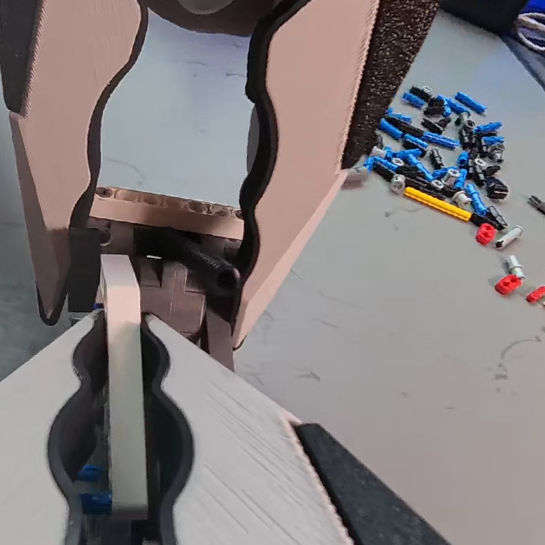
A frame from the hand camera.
camera distance: the point at column 158, row 297 less than the point at column 452, row 282? Return a boolean.
=> true
camera distance: the point at column 433, row 202 less than the point at column 149, row 522? Return a boolean.
=> false
camera distance: the point at column 452, row 362 less than the point at column 379, row 410? Return a boolean.
=> false
From this vantage point, how far off is the point at column 510, row 252?
=> about 37 cm
